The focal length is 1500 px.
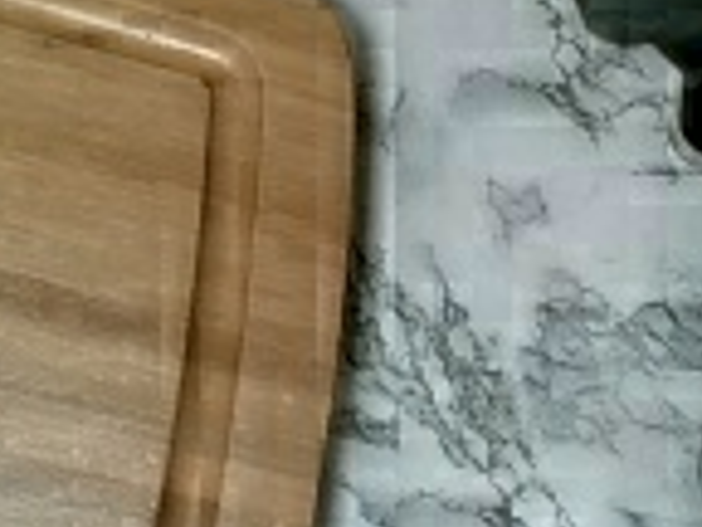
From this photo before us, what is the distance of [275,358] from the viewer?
0.860 feet

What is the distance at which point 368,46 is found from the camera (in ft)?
0.947

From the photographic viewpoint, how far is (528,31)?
0.291 meters

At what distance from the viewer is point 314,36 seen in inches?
10.62

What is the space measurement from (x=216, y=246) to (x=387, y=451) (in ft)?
0.162

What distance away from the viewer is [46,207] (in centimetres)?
26.4

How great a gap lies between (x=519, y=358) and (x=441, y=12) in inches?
2.68

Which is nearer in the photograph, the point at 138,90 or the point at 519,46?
the point at 138,90

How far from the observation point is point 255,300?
0.263m

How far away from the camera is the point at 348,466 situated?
27.7 centimetres

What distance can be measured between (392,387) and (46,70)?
8.3cm

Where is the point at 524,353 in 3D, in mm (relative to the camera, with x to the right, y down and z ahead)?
(33, 17, 281)

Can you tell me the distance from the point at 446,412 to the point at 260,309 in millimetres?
42

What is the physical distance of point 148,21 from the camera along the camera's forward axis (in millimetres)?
270

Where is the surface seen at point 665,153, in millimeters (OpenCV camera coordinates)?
(61, -21, 288)

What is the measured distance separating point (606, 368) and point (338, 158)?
0.213ft

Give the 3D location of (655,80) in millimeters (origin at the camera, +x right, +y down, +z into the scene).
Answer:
(59, -35, 290)

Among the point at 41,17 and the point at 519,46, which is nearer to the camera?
the point at 41,17

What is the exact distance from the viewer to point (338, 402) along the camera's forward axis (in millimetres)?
279

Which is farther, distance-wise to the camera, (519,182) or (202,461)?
(519,182)

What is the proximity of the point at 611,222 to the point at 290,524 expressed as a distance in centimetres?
8.5
